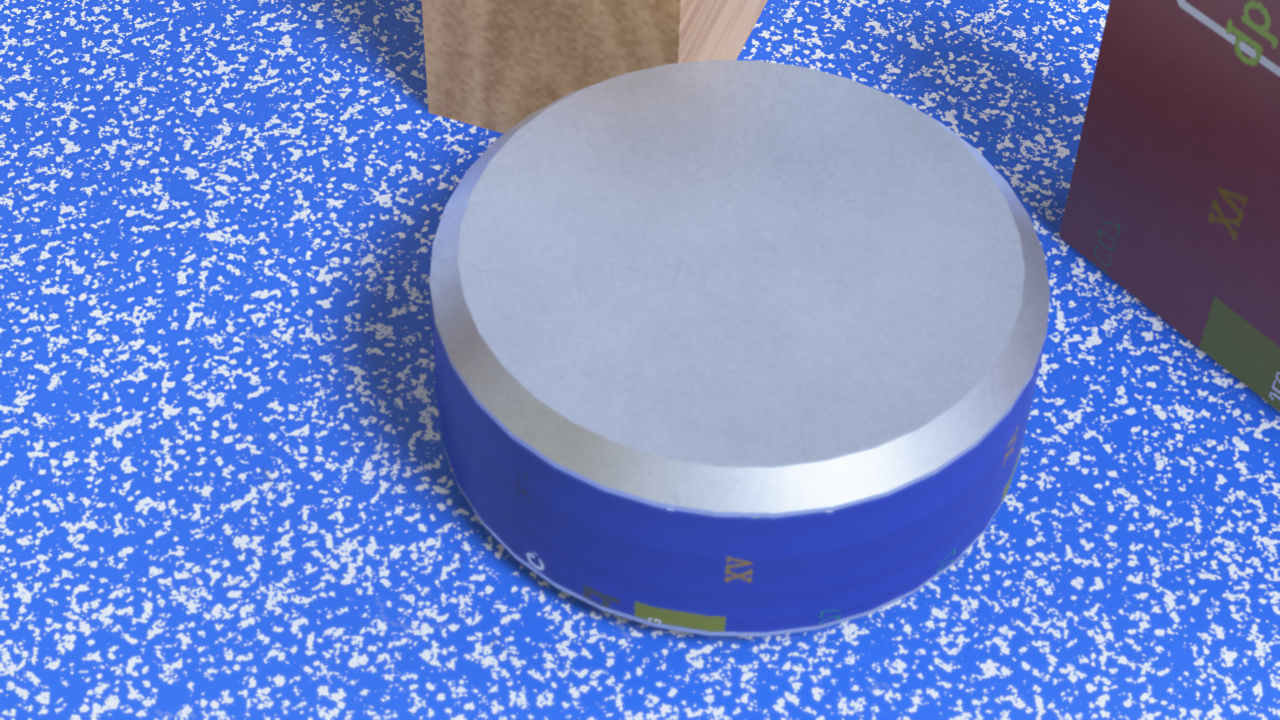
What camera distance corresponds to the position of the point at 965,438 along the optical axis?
1.003ft

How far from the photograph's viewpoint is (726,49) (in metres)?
0.392

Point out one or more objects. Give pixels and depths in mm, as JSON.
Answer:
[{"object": "can", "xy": [735, 345], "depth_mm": 311}]

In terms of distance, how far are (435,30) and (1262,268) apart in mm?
133

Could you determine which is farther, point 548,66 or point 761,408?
point 548,66

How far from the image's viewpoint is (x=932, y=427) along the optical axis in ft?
0.996

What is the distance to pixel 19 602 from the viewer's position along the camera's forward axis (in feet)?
1.065

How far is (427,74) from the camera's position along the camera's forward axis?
1.262 ft

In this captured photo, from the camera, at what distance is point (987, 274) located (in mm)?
321

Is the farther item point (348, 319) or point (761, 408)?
point (348, 319)

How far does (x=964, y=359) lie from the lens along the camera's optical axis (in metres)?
0.311

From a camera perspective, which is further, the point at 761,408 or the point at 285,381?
the point at 285,381

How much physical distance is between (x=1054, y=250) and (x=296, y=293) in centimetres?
11.8

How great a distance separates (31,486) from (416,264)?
69mm

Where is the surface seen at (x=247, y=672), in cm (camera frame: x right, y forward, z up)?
(-5.3, 31.8, -4.2)

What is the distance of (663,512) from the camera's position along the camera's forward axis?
0.984 feet

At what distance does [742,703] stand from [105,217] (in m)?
0.132

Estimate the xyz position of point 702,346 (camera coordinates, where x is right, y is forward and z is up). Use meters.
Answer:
(0.008, 0.311, 0.002)
